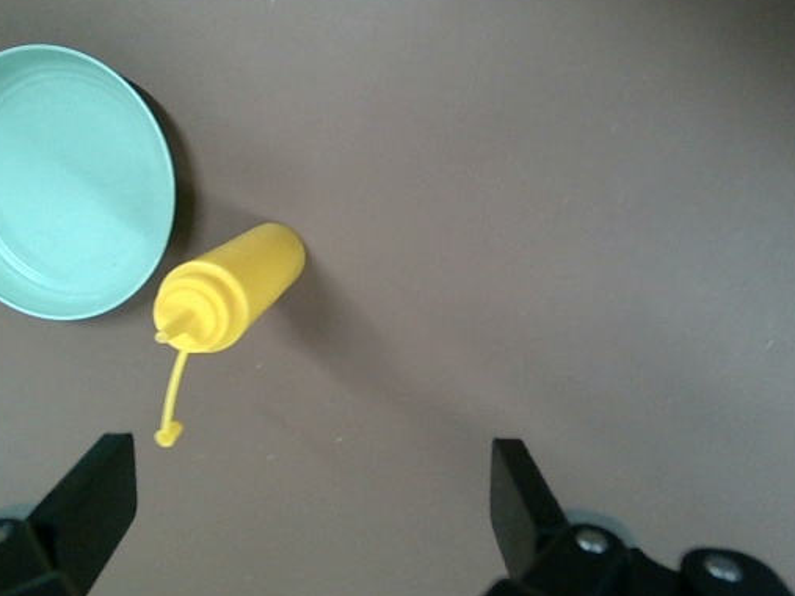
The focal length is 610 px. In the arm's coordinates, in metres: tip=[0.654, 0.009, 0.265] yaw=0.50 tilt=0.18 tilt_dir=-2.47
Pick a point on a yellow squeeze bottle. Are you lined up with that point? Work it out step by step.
Yellow squeeze bottle: pixel (217, 294)
Where the gripper would land: (406, 260)
Gap right in the picture ≈ -0.079 m
Gap up in the picture ≈ 0.010 m, after correcting for the viewing angle (in raw pixels, the point is below the landing spot)
Picture right, in the arm's axes = (cos(yaw), sin(yaw)) = (cos(0.50), sin(0.50)) = (0.878, 0.479)
Picture up, in the arm's axes = (-sin(yaw), cos(yaw)) = (-0.479, 0.878)
Move = gap right × picture right + gap up × picture up = -0.079 × (0.878, 0.479) + 0.010 × (-0.479, 0.878) = (-0.074, -0.029) m
Goal = tip + move = (0.654, 0.009) + (-0.074, -0.029) = (0.580, -0.020) m
Distance to move = √((-0.074)² + (-0.029)²) = 0.079 m
Lined up (within 0.02 m)? 0.079 ≥ 0.02, so no
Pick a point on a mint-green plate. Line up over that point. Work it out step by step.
Mint-green plate: pixel (52, 168)
Where the gripper would land: (406, 260)
Gap right in the picture ≈ -0.267 m
Gap up in the picture ≈ 0.065 m
Picture right, in the arm's axes = (cos(yaw), sin(yaw)) = (cos(0.50), sin(0.50)) = (0.878, 0.479)
Picture up, in the arm's axes = (-sin(yaw), cos(yaw)) = (-0.479, 0.878)
Move = gap right × picture right + gap up × picture up = -0.267 × (0.878, 0.479) + 0.065 × (-0.479, 0.878) = (-0.266, -0.071) m
Goal = tip + move = (0.654, 0.009) + (-0.266, -0.071) = (0.388, -0.062) m
Distance to move = √((-0.266)² + (-0.071)²) = 0.275 m
Lined up to begin with (within 0.02 m)? 0.275 ≥ 0.02, so no
